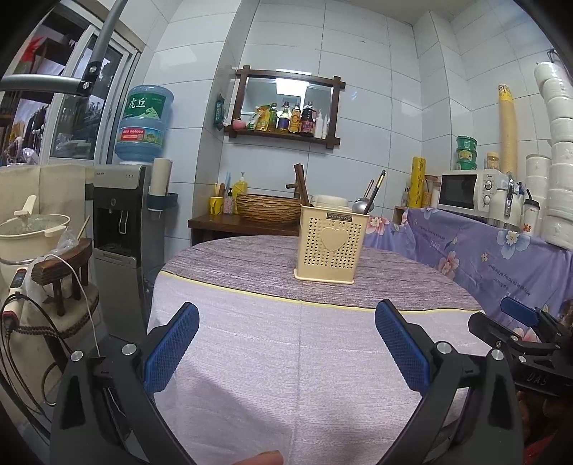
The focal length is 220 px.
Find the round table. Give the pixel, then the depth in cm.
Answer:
(272, 357), 22.1 cm

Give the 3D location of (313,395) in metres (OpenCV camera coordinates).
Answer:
(0.025, 0.148, 0.171)

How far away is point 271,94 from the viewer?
4.257ft

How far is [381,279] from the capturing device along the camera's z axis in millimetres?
504

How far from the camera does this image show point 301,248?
0.445 m

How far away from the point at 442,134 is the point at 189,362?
1728 millimetres

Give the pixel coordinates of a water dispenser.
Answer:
(122, 221)

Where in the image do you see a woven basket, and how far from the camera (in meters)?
(268,207), 1.033 meters

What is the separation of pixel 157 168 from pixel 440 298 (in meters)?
1.077

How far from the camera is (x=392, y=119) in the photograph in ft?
4.397

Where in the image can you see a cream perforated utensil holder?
(330, 245)

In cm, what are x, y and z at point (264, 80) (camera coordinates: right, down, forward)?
(-16.1, -114.2, 126.4)

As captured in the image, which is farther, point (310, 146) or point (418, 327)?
point (310, 146)

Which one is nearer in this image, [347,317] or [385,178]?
[347,317]

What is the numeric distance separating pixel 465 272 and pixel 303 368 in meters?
0.869

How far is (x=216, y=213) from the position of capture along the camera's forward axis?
1271 millimetres

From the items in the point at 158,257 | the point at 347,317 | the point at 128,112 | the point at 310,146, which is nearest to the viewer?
the point at 347,317

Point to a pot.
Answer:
[35, 229]

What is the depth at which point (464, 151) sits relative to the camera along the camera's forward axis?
2.907 feet

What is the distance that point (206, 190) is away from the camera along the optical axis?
1.208 m

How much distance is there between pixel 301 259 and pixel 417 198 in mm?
1193

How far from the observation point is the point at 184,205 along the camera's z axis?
104.4 centimetres
